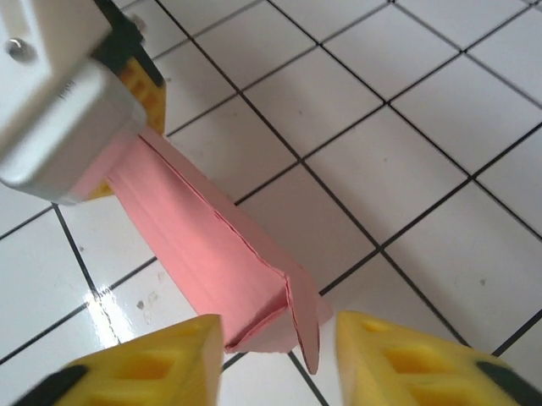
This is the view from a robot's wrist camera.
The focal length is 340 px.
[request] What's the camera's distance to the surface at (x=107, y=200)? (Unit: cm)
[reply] Approx. 29.4 cm.
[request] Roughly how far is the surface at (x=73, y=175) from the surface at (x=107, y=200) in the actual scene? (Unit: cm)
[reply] Approx. 21.5 cm.
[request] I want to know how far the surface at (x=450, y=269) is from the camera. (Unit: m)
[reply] Approx. 0.246 m.
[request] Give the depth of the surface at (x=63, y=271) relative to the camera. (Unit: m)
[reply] Approx. 0.271 m.
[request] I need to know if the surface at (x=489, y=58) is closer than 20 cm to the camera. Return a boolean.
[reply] False
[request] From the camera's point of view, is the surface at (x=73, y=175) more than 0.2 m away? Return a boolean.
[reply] False
